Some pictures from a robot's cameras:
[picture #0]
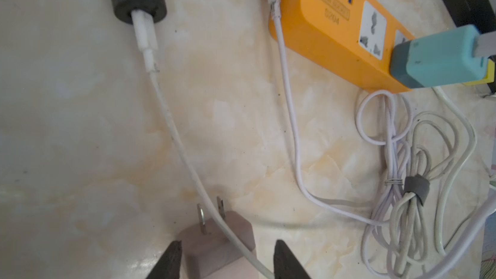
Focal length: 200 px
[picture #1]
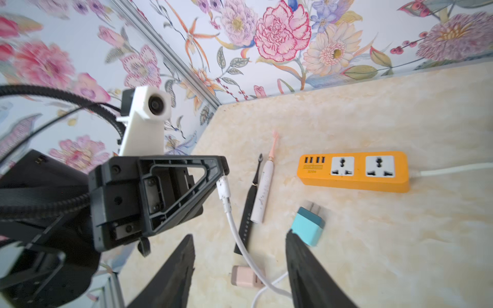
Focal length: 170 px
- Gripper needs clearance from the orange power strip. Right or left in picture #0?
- left
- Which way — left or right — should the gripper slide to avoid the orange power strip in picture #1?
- left
